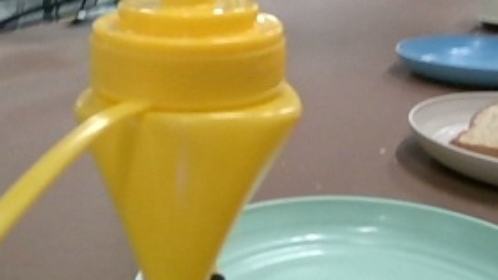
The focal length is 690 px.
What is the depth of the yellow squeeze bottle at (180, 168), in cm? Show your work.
Physical size: about 3.2 cm
Edges: (108, 185), (278, 146)
Size in pixels = sqrt((278 - 108)^2 + (185 - 146)^2) = 174 px
Depth = focal length * physical size / size in pixels = 690 * 3.2 / 174 = 12.7 cm
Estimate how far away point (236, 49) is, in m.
0.123
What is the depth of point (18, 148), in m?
0.528
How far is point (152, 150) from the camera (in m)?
0.122
